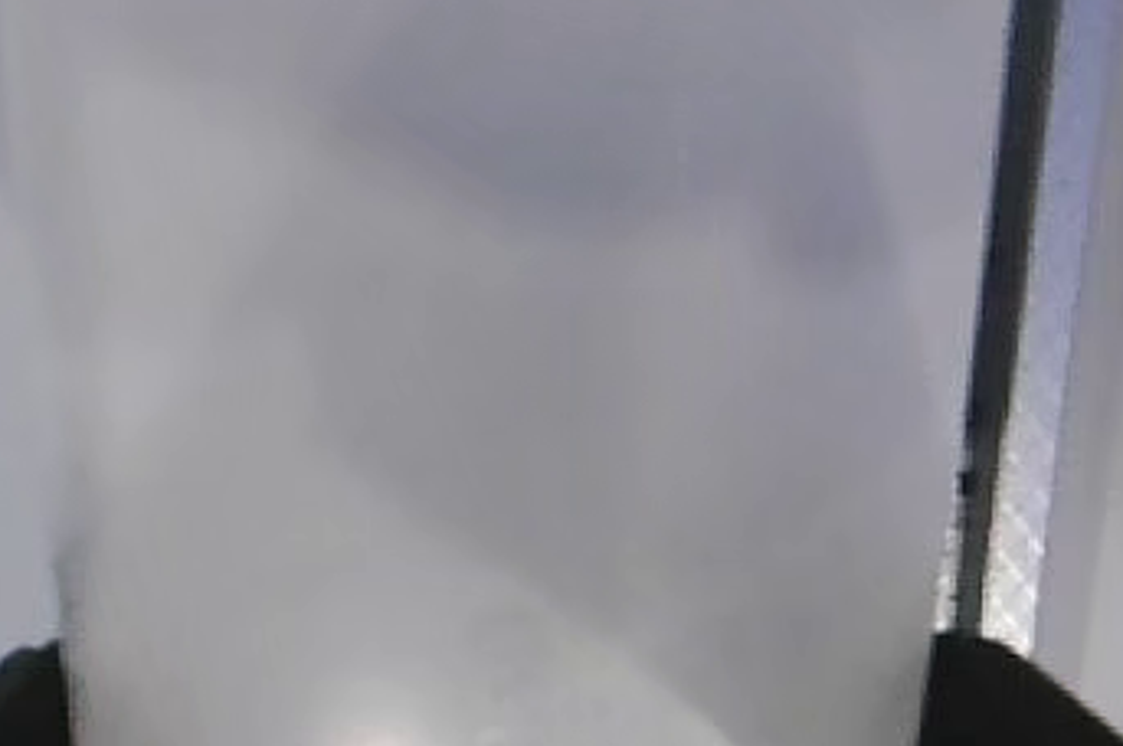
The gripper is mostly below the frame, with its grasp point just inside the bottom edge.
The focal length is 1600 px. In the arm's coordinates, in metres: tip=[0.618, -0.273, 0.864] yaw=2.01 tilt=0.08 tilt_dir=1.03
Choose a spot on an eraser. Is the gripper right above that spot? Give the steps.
Eraser: at (505, 404)
Where the gripper would land: (473, 499)
Error right in the picture ~ 0.001 m
Error up in the picture ~ 0.032 m
Picture right, in the arm's axes = (cos(yaw), sin(yaw)) = (cos(2.01), sin(2.01)) = (-0.425, 0.905)
Picture up, in the arm's axes = (-sin(yaw), cos(yaw)) = (-0.905, -0.425)
Move = error right * picture right + error up * picture up = 0.001 * (-0.425, 0.905) + 0.032 * (-0.905, -0.425) = (-0.029, -0.013) m
New position = tip + move = (0.618, -0.273) + (-0.029, -0.013) = (0.589, -0.286) m
Length of the move = sqrt((-0.029)**2 + (-0.013)**2) = 0.032 m
Lined up (within 0.02 m)? 0.032 >= 0.02, so no
